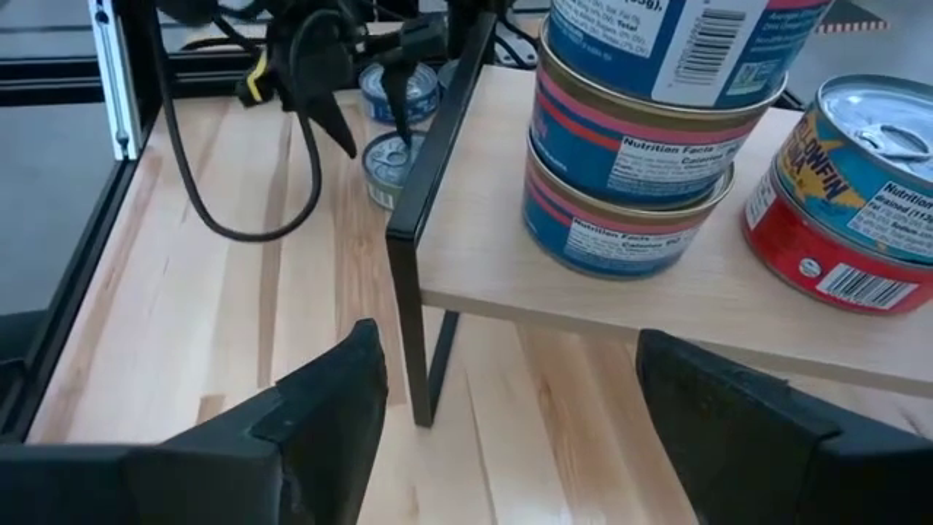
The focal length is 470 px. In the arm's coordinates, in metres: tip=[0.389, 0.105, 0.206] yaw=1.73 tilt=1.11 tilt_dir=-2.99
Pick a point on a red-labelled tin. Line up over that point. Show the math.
Red-labelled tin: pixel (817, 261)
Going straight down, the gripper lands: below the image
Error right in the image ~ 0.129 m
Error up in the image ~ 0.069 m
Image right, in the arm's axes = (cos(yaw), sin(yaw)) = (cos(1.73), sin(1.73)) = (-0.159, 0.987)
Image up, in the arm's axes = (-sin(yaw), cos(yaw)) = (-0.987, -0.159)
Move = error right * image right + error up * image up = 0.129 * (-0.159, 0.987) + 0.069 * (-0.987, -0.159) = (-0.089, 0.116) m
Target = tip + move = (0.389, 0.105) + (-0.089, 0.116) = (0.300, 0.221) m
Length of the move = sqrt((-0.089)**2 + 0.116**2) = 0.146 m
Lined up before moving (within 0.02 m)? 0.146 >= 0.02, so no
